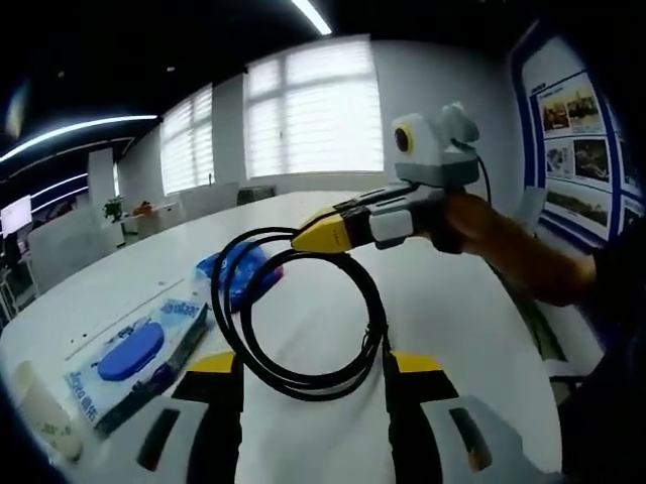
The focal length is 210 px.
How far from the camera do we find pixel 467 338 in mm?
183

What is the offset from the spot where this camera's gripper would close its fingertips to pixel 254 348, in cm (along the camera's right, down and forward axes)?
(-4.6, 1.8, 2.0)

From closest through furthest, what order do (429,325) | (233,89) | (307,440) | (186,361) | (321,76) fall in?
(307,440) → (186,361) → (429,325) → (321,76) → (233,89)

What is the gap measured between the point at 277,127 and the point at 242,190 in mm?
873

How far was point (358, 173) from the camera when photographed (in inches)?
81.94

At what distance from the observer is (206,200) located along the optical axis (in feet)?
4.672

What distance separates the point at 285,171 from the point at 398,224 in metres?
2.471

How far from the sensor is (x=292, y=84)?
1.903 m

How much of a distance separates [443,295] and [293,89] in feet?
8.723

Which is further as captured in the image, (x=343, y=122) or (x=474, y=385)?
(x=343, y=122)

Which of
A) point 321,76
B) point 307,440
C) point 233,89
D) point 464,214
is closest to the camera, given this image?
point 307,440

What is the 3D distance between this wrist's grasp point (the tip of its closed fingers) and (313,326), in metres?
0.112

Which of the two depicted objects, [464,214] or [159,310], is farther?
[159,310]

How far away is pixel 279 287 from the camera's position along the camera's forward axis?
0.314 metres

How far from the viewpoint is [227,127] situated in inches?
92.02

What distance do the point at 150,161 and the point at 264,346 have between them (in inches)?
207.49

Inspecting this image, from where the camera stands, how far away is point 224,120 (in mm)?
2312

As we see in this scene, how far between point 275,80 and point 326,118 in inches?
37.00

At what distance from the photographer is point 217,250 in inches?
19.07

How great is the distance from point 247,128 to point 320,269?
2716mm

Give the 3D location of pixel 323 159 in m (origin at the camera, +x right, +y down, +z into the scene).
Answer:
(0.034, -1.052, 2.162)

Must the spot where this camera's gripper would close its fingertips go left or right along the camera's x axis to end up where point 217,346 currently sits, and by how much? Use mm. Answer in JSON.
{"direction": "left", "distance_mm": 109}

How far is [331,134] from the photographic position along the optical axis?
6.634 feet

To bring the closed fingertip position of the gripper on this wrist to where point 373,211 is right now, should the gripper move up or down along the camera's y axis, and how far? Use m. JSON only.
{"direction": "up", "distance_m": 0.083}

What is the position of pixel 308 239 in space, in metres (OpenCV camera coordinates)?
(-0.009, -0.013, 0.166)

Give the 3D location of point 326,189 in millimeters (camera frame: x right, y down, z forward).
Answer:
(68, -740, 2269)

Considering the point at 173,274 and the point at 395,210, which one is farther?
the point at 173,274
